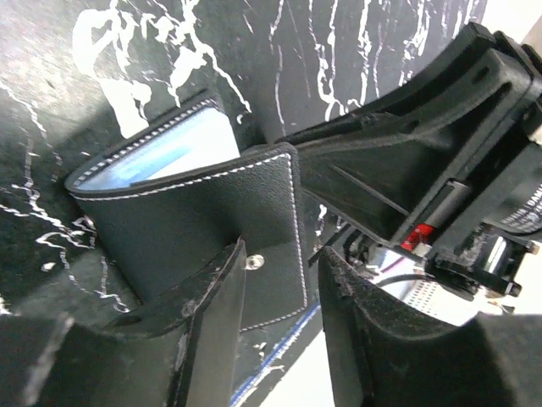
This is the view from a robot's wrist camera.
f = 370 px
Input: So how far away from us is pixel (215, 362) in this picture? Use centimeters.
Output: About 9.2 centimetres.
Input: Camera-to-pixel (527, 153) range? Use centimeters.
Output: About 13.9 centimetres.
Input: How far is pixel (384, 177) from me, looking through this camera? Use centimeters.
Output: About 18.3 centimetres.
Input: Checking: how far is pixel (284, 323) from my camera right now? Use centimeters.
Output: About 33.4 centimetres.
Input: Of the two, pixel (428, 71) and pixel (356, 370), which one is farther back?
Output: Pixel (428, 71).
